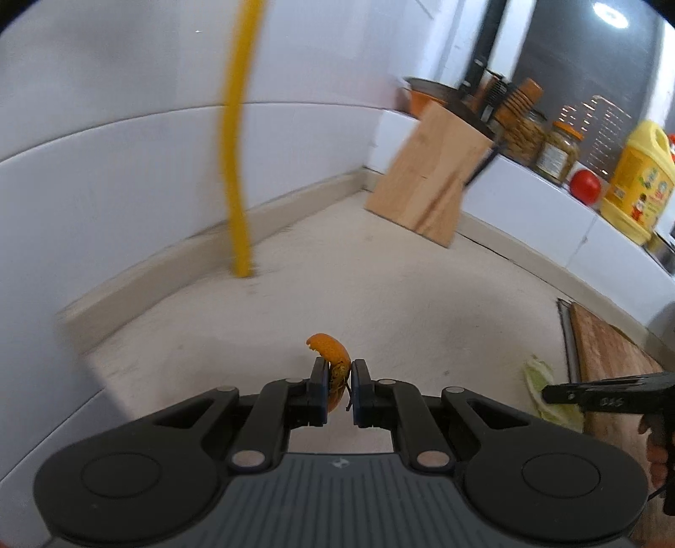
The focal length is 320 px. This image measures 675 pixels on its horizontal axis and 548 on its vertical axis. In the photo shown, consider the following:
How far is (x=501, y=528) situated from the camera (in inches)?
1.50

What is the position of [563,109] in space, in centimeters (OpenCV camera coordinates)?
(45.7, -37.3, 44.3)

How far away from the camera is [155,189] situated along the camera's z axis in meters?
0.213

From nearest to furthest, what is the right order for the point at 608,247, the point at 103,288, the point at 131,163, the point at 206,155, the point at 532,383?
the point at 131,163, the point at 103,288, the point at 206,155, the point at 532,383, the point at 608,247

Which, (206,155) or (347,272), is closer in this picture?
(206,155)

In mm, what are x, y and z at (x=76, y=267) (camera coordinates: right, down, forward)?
(-195, -18, 172)

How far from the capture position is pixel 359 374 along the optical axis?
0.366ft

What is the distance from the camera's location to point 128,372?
19.7cm

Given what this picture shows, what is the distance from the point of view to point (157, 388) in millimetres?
197

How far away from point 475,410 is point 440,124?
43.2 cm

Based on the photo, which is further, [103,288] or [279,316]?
[279,316]

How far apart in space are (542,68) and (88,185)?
29.50 inches

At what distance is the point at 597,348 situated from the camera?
1.128ft

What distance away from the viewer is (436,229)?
1.569 ft

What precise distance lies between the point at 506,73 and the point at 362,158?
368 mm

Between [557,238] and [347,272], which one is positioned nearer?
[347,272]

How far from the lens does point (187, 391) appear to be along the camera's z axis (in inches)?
8.02

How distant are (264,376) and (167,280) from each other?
0.417 ft

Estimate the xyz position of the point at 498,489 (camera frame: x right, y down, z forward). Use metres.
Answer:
(0.031, 0.039, 0.047)

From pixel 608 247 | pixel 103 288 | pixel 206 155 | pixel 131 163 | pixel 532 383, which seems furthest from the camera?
pixel 608 247

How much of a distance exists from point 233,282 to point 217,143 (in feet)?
0.449

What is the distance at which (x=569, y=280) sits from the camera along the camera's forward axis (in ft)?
1.571

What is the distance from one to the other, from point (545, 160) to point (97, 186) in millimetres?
635
